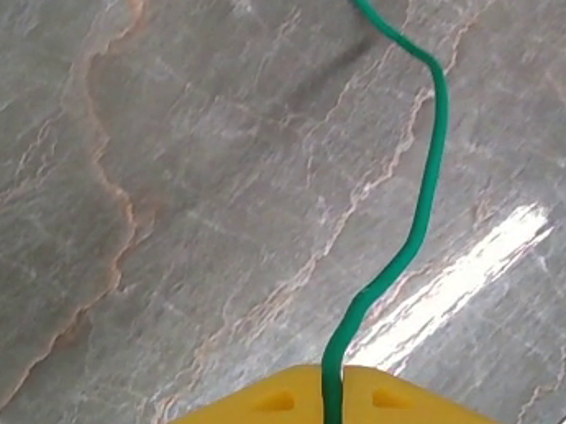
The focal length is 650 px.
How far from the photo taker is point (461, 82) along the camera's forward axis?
19.0cm

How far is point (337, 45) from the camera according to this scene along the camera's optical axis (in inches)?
7.11

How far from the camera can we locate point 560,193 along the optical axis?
0.197 metres

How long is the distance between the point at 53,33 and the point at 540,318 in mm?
161

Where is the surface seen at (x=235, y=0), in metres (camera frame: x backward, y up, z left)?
(-0.174, 0.058, 0.013)

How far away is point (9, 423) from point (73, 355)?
21mm

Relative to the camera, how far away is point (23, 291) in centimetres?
16.3

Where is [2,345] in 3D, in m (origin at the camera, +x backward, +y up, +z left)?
(-0.162, -0.032, 0.067)

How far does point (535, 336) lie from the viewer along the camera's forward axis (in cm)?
19.5

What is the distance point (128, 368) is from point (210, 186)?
5.0 cm

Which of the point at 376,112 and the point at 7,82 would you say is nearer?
the point at 7,82

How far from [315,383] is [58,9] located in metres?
0.123

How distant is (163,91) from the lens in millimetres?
170

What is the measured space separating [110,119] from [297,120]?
0.049m

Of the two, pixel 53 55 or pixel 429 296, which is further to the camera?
pixel 429 296

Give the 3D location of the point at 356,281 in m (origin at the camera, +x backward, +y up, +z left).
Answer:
(-0.182, -0.019, -0.021)

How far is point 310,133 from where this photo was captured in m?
0.179

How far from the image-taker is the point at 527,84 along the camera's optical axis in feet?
0.638

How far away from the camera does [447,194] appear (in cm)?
18.8

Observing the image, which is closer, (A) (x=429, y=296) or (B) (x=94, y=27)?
(B) (x=94, y=27)

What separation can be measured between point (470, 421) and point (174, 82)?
0.401 feet
